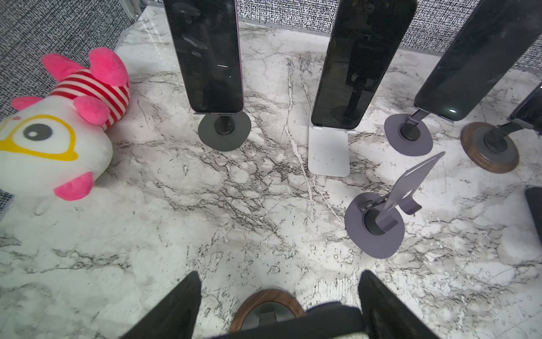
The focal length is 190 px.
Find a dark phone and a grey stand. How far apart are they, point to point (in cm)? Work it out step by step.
Dark phone: pixel (202, 21), depth ~ 19.7 cm
Grey stand: pixel (405, 128), depth ~ 33.0 cm
Difference in the image plane ~ 30.9 cm
Depth difference = 33.0 - 19.7 = 13.3 cm
Total distance = sqrt(difference in the image plane**2 + depth difference**2) = sqrt(30.9**2 + 13.3**2) = 33.6 cm
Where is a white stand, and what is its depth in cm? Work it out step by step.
Location: (328, 140)
Edges: (308, 147), (348, 153)
Size in the image = sqrt((348 - 308)**2 + (153 - 147)**2) = 40 px
Real size ~ 6.5 cm
Depth = focal length * real size / size in the image = 190 * 6.5 / 40 = 30.9 cm
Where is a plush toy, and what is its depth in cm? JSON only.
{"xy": [55, 144], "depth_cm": 21.1}
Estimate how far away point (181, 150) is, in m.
0.299
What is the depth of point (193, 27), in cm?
19.9
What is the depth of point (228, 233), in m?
0.258
